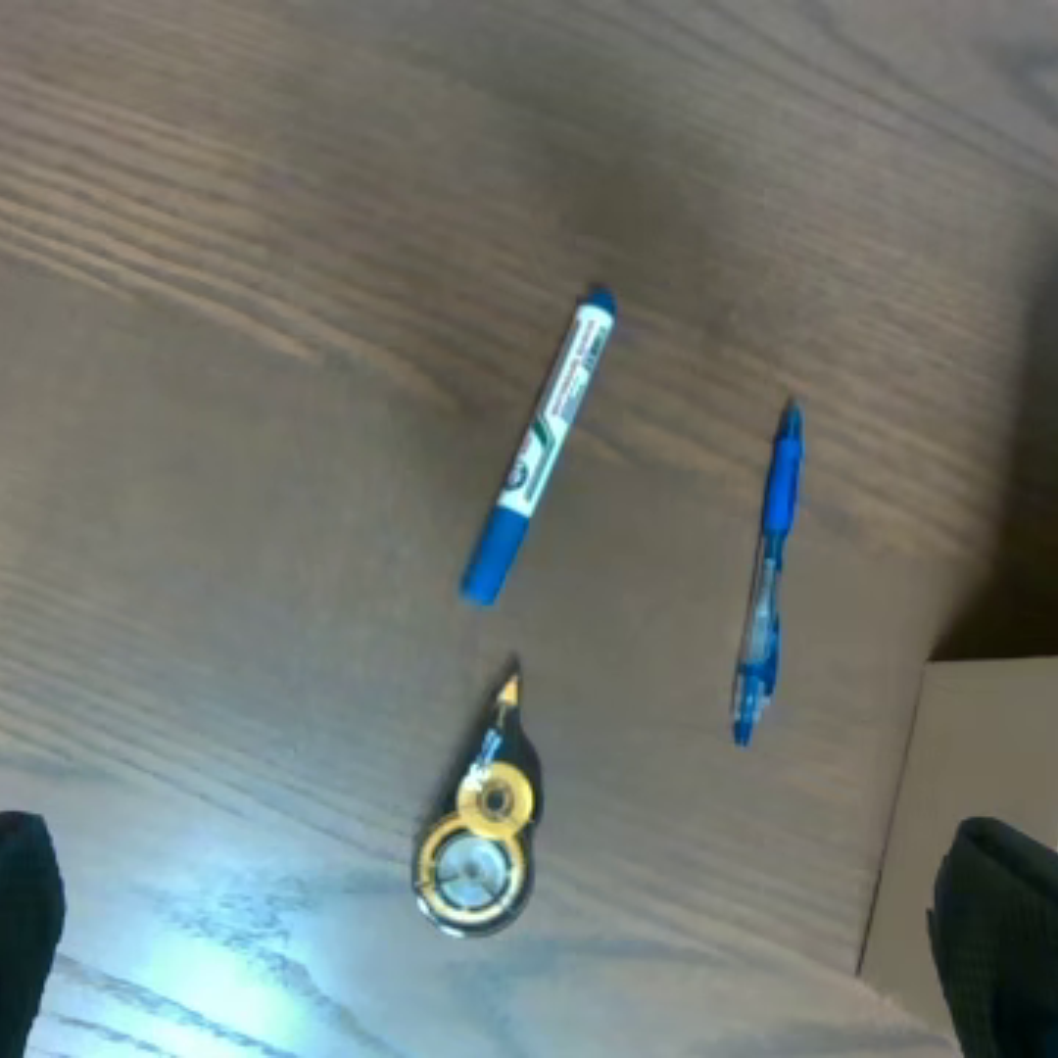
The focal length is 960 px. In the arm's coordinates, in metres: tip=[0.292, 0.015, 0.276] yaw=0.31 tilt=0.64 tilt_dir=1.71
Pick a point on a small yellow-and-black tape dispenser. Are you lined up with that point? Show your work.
Small yellow-and-black tape dispenser: pixel (477, 839)
Going straight down, the gripper lands at: (395, 738)
Offset right in the image ≈ 0.031 m
Offset up in the image ≈ -0.036 m
Image right, in the arm's axes = (cos(yaw), sin(yaw)) = (cos(0.31), sin(0.31)) = (0.952, 0.305)
Image up, in the arm's axes = (-sin(yaw), cos(yaw)) = (-0.305, 0.952)
Move = offset right · image right + offset up · image up = 0.031 · (0.952, 0.305) + (-0.036) · (-0.305, 0.952) = (0.040, -0.025) m
New position = tip + move = (0.292, 0.015) + (0.040, -0.025) = (0.332, -0.010) m
Length of the move = √(0.040² + (-0.025)²) = 0.047 m
Lined up (within 0.02 m)? 0.047 ≥ 0.02, so no
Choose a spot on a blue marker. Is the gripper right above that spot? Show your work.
Blue marker: pixel (492, 556)
Going straight down, the gripper lands at: (395, 738)
Offset right in the image ≈ 0.036 m
Offset up in the image ≈ 0.073 m
Image right, in the arm's axes = (cos(yaw), sin(yaw)) = (cos(0.31), sin(0.31)) = (0.952, 0.305)
Image up, in the arm's axes = (-sin(yaw), cos(yaw)) = (-0.305, 0.952)
Move = offset right · image right + offset up · image up = 0.036 · (0.952, 0.305) + 0.073 · (-0.305, 0.952) = (0.012, 0.080) m
New position = tip + move = (0.292, 0.015) + (0.012, 0.080) = (0.304, 0.095) m
Length of the move = √(0.012² + 0.080²) = 0.081 m
Lined up (within 0.02 m)? 0.081 ≥ 0.02, so no
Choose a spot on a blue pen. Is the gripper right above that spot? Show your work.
Blue pen: pixel (759, 656)
Going straight down, the gripper lands at: (395, 738)
Offset right in the image ≈ 0.148 m
Offset up in the image ≈ 0.033 m
Image right, in the arm's axes = (cos(yaw), sin(yaw)) = (cos(0.31), sin(0.31)) = (0.952, 0.305)
Image up, in the arm's axes = (-sin(yaw), cos(yaw)) = (-0.305, 0.952)
Move = offset right · image right + offset up · image up = 0.148 · (0.952, 0.305) + 0.033 · (-0.305, 0.952) = (0.131, 0.077) m
New position = tip + move = (0.292, 0.015) + (0.131, 0.077) = (0.423, 0.092) m
Length of the move = √(0.131² + 0.077²) = 0.152 m
Lined up (within 0.02 m)? 0.152 ≥ 0.02, so no
